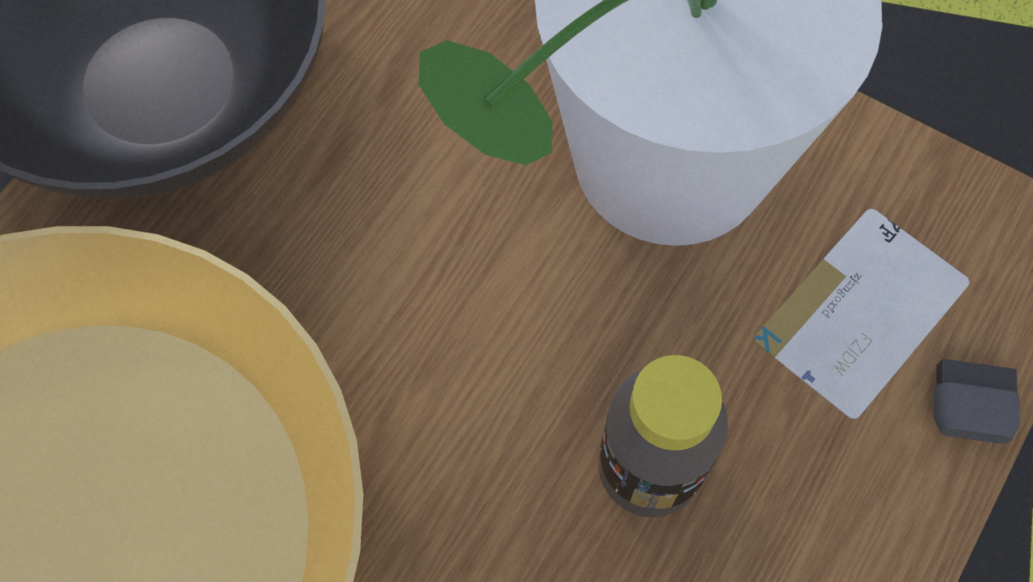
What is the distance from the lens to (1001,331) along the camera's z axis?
49.5 cm

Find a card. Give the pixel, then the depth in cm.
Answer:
[862,312], 49.8 cm

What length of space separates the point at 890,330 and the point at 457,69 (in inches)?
10.17

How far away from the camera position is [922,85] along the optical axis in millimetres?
547

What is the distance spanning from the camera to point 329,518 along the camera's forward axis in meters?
0.44

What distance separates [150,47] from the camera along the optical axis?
0.55 meters

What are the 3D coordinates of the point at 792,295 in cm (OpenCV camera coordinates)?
(12.0, 0.2, 50.1)

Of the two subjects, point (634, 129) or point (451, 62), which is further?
point (634, 129)

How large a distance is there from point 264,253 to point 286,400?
0.08 metres

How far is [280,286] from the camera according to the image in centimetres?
50.5

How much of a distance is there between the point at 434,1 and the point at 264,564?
0.28m

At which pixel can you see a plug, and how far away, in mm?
(976,401), 469 mm

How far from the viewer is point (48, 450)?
0.47 metres

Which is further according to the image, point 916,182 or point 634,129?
point 916,182

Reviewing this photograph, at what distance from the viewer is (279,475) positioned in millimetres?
468

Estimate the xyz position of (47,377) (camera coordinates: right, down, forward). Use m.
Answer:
(-0.197, 0.036, 0.485)

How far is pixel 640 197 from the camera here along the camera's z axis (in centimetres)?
46.1

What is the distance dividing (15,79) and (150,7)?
0.07 metres

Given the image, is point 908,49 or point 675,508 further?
point 908,49
